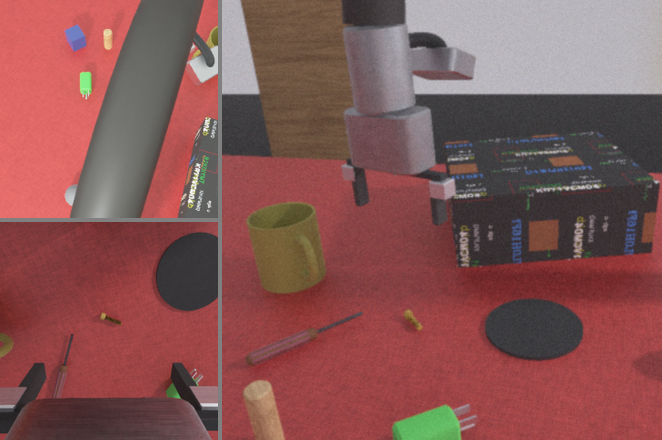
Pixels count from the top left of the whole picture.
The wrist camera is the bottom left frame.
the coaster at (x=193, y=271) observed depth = 22.6 cm
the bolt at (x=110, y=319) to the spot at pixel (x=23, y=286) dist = 12.1 cm
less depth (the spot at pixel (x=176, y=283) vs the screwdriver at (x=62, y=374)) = The spot at pixel (x=176, y=283)
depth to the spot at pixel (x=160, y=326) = 25.9 cm
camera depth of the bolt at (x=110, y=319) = 24.6 cm
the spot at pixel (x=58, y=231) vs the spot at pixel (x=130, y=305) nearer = The spot at pixel (x=58, y=231)
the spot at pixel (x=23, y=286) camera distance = 23.3 cm
